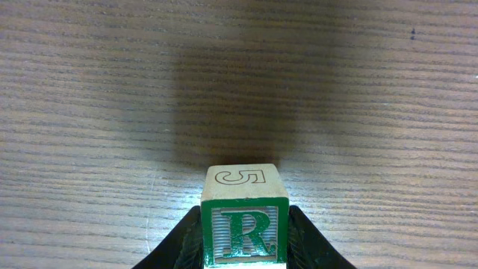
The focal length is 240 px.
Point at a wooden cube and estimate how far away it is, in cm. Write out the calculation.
Location: (244, 223)
Opposite edges: (201, 216), (287, 216)
Size in pixels = 287 - 201 = 86 px
Real size ≈ 3.0 cm
Depth = focal length * real size / size in pixels = 240 * 3.0 / 86 = 8.4 cm
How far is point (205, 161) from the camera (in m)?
0.115
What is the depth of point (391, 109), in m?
0.113
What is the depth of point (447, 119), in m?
0.114
